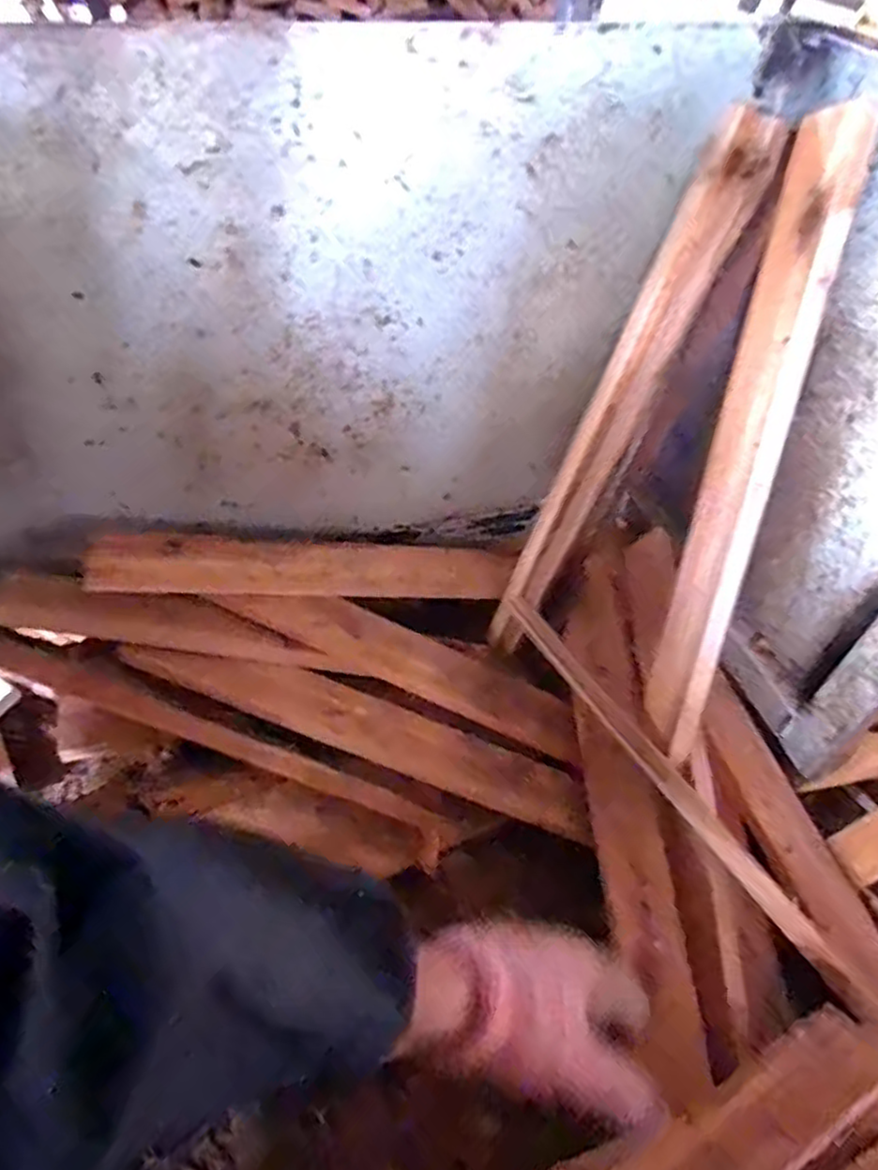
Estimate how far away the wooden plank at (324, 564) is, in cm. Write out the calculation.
Edge pixels: (83, 562), (511, 570)
True span ≈ 39.8 cm
Span in pixels = √((511 - 83)² + (570 - 562)²) = 428 px
Focal length ≈ 690 px
Distance from the camera = focal length · true span / span in pixels = 690 · 39.8 / 428 = 64.2 cm
